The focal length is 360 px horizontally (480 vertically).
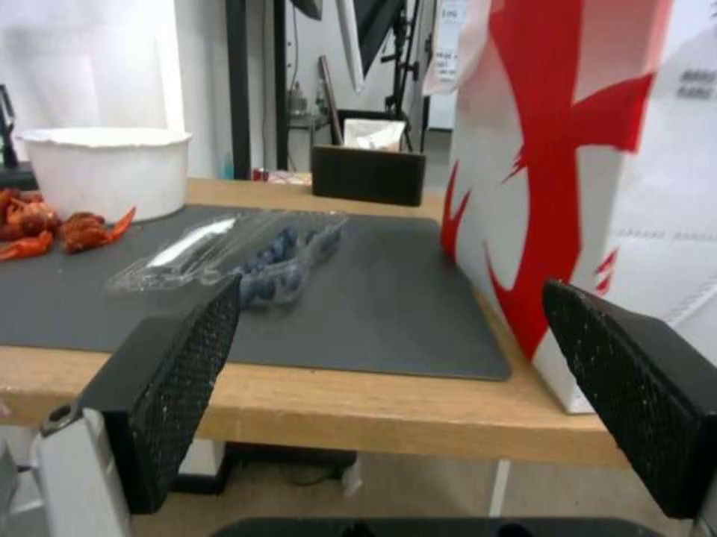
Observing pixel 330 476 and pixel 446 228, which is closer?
pixel 446 228

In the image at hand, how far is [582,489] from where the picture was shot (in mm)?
1274

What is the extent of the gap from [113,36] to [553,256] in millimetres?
934

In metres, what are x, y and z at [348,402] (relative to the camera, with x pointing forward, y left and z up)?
(0.232, 0.007, -0.063)

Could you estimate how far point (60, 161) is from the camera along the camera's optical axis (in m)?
0.47

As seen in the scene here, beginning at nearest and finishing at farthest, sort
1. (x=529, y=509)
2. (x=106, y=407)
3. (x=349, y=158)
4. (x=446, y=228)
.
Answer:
(x=106, y=407), (x=446, y=228), (x=349, y=158), (x=529, y=509)

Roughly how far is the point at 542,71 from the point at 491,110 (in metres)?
0.07

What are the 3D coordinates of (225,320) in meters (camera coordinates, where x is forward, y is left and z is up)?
(0.108, 0.040, -0.011)

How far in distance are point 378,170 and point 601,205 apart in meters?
0.53

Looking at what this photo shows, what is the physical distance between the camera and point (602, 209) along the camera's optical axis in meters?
0.20

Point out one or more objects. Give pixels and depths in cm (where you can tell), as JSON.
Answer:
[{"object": "container", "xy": [246, 253]}, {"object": "bag", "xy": [582, 171], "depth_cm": 21.3}]

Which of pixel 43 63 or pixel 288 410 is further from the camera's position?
pixel 43 63

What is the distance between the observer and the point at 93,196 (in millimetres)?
492

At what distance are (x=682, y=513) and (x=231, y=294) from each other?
0.12m

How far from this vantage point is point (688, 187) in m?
0.19

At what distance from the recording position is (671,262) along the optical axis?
197 millimetres

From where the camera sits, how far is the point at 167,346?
8.3 cm

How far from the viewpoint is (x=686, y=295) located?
0.20 metres
